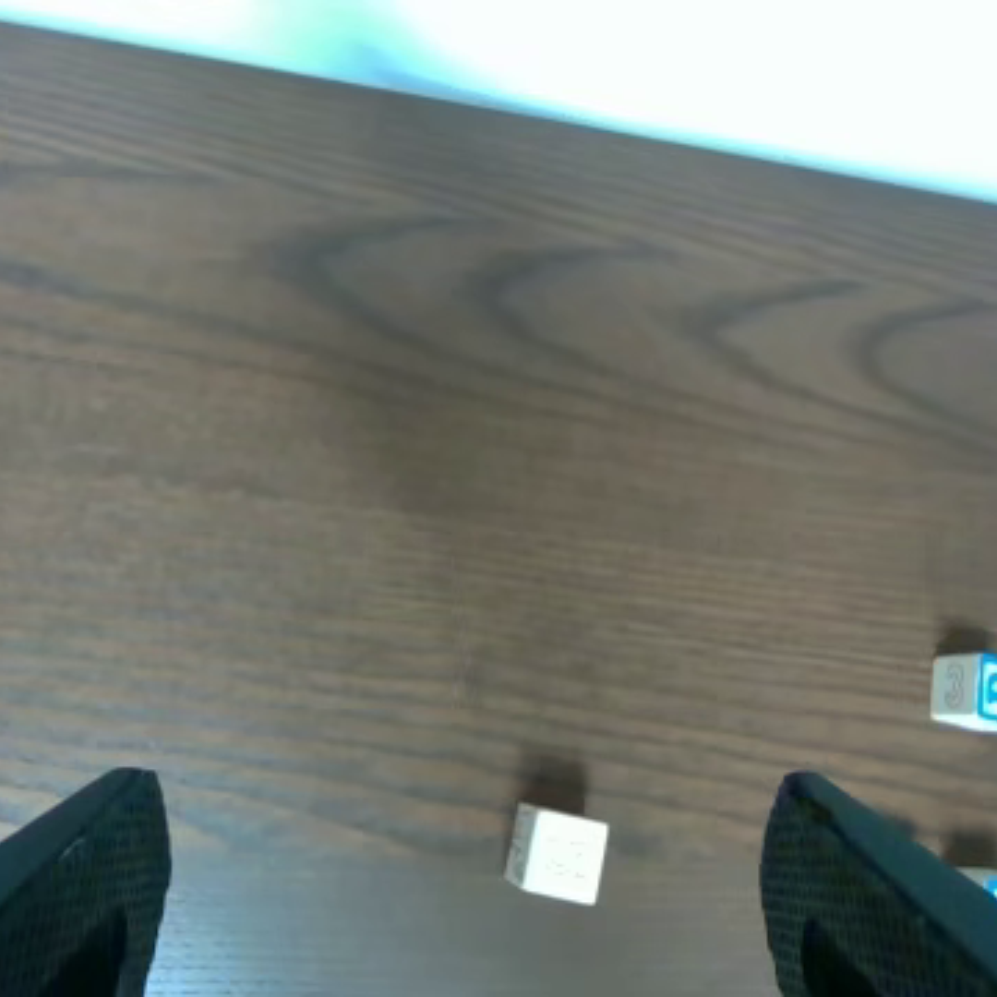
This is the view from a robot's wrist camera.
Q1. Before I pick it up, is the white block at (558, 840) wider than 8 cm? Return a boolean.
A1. false

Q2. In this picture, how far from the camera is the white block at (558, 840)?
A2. I'd say 34.8 cm.

